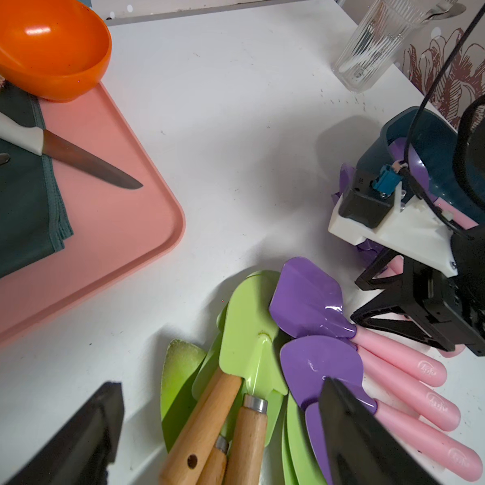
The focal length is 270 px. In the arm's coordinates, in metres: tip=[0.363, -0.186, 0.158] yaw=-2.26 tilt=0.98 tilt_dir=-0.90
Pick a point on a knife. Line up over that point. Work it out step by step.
Knife: at (34, 138)
Spot straight below the gripper: (172, 389)
Gap right in the picture ≈ -0.142 m
Gap up in the picture ≈ 0.191 m
Picture right, in the arm's axes = (cos(yaw), sin(yaw)) = (cos(-2.26), sin(-2.26)) = (-0.636, -0.772)
Picture up, in the arm's axes = (-sin(yaw), cos(yaw)) = (0.772, -0.636)
Move = gap right × picture right + gap up × picture up = -0.142 × (-0.636, -0.772) + 0.191 × (0.772, -0.636) = (0.238, -0.012) m
New position = tip + move = (0.363, -0.186) + (0.238, -0.012) = (0.601, -0.198) m
Distance to move = √(0.238² + (-0.012)²) = 0.238 m
Lined up already (within 0.02 m)? 0.238 ≥ 0.02, so no
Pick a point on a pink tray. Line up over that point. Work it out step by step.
Pink tray: at (128, 224)
Spot straight below the gripper: (172, 389)
Gap right in the picture ≈ -0.050 m
Gap up in the picture ≈ 0.130 m
Picture right, in the arm's axes = (cos(yaw), sin(yaw)) = (cos(-2.26), sin(-2.26)) = (-0.636, -0.772)
Picture up, in the arm's axes = (-sin(yaw), cos(yaw)) = (0.772, -0.636)
Move = gap right × picture right + gap up × picture up = -0.050 × (-0.636, -0.772) + 0.130 × (0.772, -0.636) = (0.132, -0.044) m
New position = tip + move = (0.363, -0.186) + (0.132, -0.044) = (0.495, -0.230) m
Distance to move = √(0.132² + (-0.044)²) = 0.139 m
Lined up already (within 0.02 m)? 0.139 ≥ 0.02, so no
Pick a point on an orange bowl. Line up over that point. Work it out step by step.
Orange bowl: at (42, 41)
Spot straight below the gripper: (172, 389)
Gap right in the picture ≈ -0.158 m
Gap up in the picture ≈ 0.294 m
Picture right, in the arm's axes = (cos(yaw), sin(yaw)) = (cos(-2.26), sin(-2.26)) = (-0.636, -0.772)
Picture up, in the arm's axes = (-sin(yaw), cos(yaw)) = (0.772, -0.636)
Move = gap right × picture right + gap up × picture up = -0.158 × (-0.636, -0.772) + 0.294 × (0.772, -0.636) = (0.327, -0.065) m
New position = tip + move = (0.363, -0.186) + (0.327, -0.065) = (0.690, -0.251) m
Distance to move = √(0.327² + (-0.065)²) = 0.333 m
Lined up already (within 0.02 m)? 0.333 ≥ 0.02, so no
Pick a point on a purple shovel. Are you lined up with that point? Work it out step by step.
Purple shovel: at (317, 357)
Spot straight below the gripper: (172, 389)
Gap right in the picture ≈ 0.122 m
Gap up in the picture ≈ 0.022 m
Picture right, in the arm's axes = (cos(yaw), sin(yaw)) = (cos(-2.26), sin(-2.26)) = (-0.636, -0.772)
Picture up, in the arm's axes = (-sin(yaw), cos(yaw)) = (0.772, -0.636)
Move = gap right × picture right + gap up × picture up = 0.122 × (-0.636, -0.772) + 0.022 × (0.772, -0.636) = (-0.061, -0.108) m
New position = tip + move = (0.363, -0.186) + (-0.061, -0.108) = (0.302, -0.294) m
Distance to move = √((-0.061)² + (-0.108)²) = 0.124 m
Lined up (within 0.02 m)? 0.124 ≥ 0.02, so no
